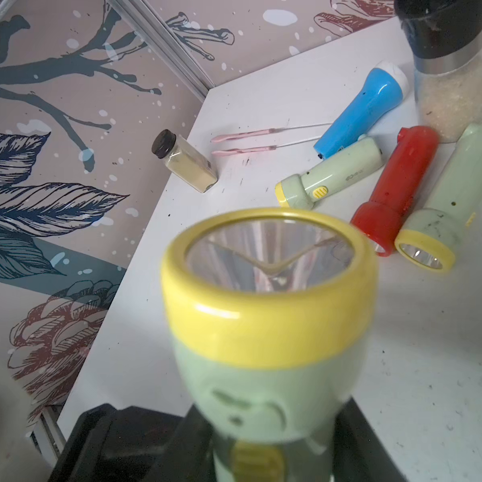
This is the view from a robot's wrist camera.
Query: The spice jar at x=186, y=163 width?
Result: Something like 0.050 m.
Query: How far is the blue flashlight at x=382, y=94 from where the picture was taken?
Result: The depth is 0.299 m.
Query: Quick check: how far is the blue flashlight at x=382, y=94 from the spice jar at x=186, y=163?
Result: Close to 0.296 m.
